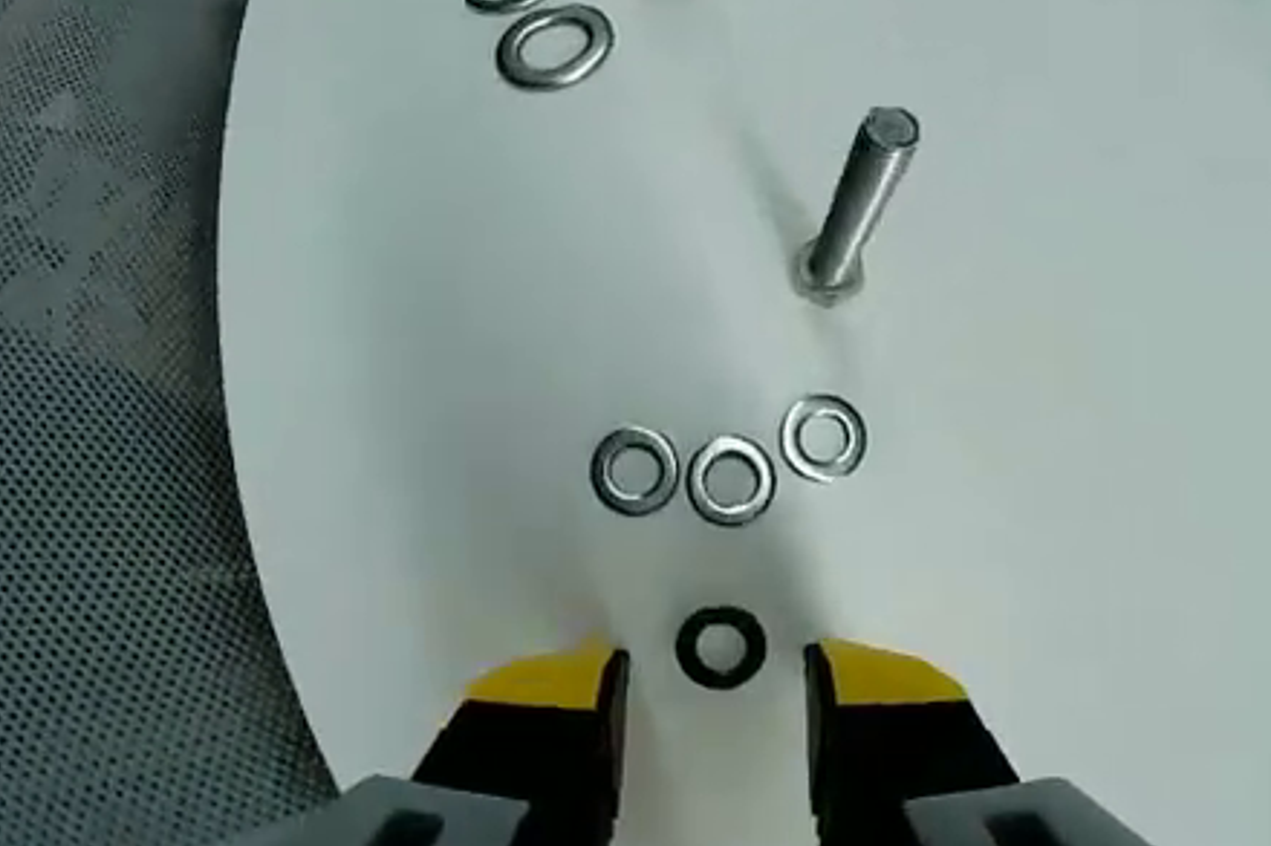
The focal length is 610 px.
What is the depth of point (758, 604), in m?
0.129
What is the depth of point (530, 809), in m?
0.058
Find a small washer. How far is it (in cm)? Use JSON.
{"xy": [729, 448], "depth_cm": 13.7}
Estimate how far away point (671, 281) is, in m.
0.147
